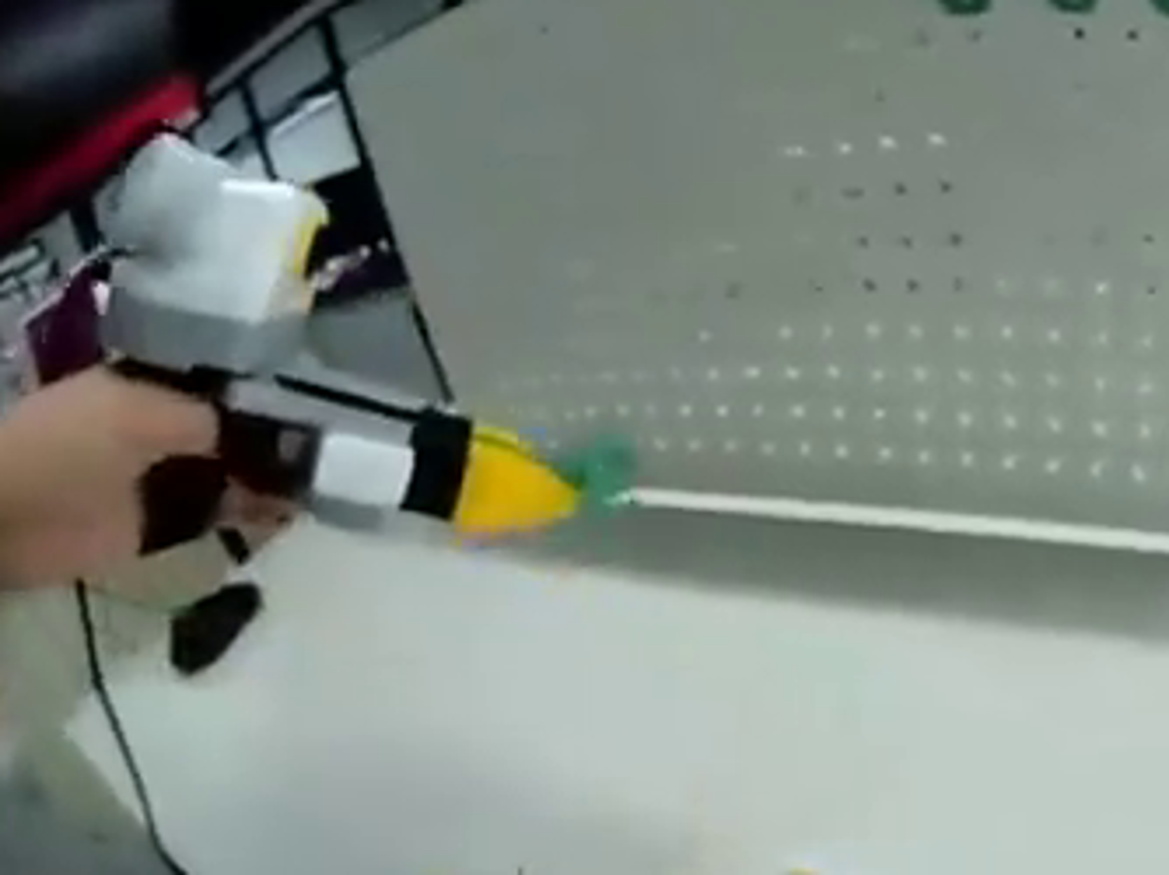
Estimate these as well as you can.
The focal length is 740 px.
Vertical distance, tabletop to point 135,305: 26.2 centimetres
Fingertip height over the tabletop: 14.7 centimetres
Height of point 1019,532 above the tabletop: 0.0 centimetres
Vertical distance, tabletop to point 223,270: 26.0 centimetres
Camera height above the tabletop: 26.1 centimetres
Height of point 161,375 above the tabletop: 23.7 centimetres
